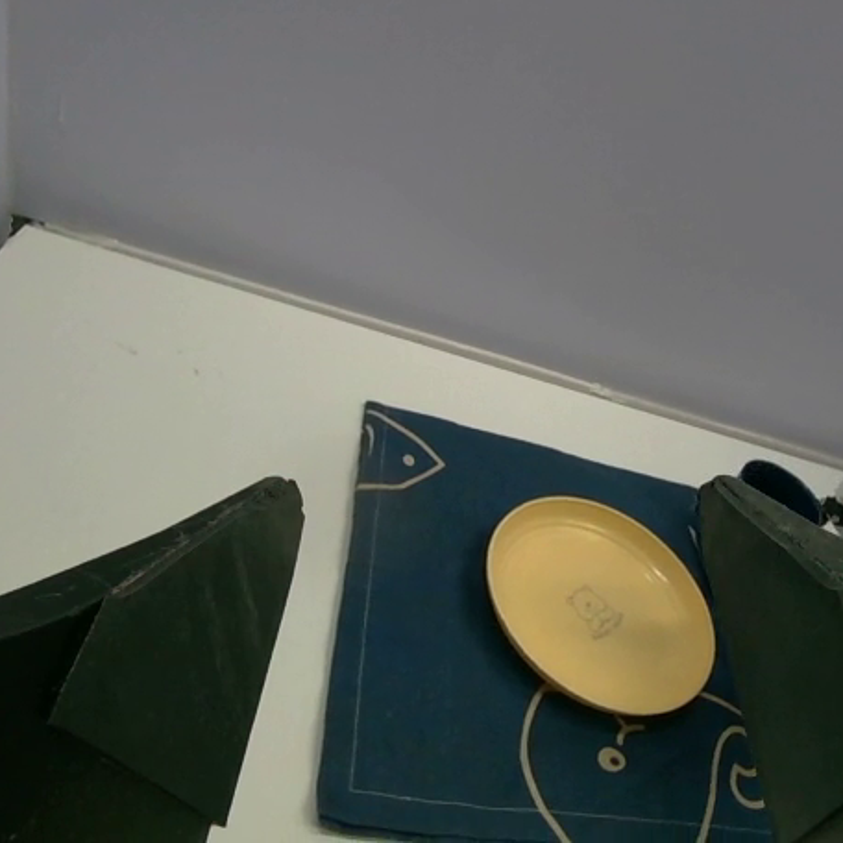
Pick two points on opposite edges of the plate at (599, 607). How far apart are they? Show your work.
Physical span ≈ 19.8 cm
Edges: (509, 515), (692, 698)
Span in the image = √((692 - 509)² + (698 - 515)²) = 259 px
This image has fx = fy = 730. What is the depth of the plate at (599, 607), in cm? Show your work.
Distance from the camera = focal length · physical span / span in the image = 730 · 19.8 / 259 = 55.8 cm
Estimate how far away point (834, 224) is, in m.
0.76
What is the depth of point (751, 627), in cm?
11.9
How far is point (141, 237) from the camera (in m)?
0.70
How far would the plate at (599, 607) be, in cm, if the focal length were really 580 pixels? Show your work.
Distance from the camera = focal length · physical span / span in the image = 580 · 19.8 / 259 = 44.3 cm
